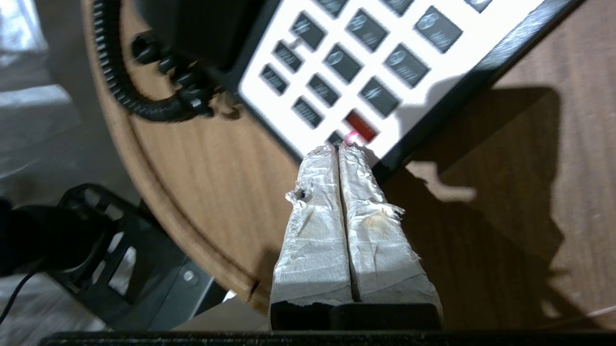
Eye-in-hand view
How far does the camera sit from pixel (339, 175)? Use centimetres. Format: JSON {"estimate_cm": 10.8}
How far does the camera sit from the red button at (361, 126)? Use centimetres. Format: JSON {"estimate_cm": 12.8}
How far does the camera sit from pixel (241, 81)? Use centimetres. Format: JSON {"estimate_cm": 15.1}
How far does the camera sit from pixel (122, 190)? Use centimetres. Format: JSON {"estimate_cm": 54.4}
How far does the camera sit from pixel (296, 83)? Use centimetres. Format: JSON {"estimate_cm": 13.7}
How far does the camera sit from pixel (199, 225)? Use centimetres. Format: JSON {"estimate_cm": 22.6}
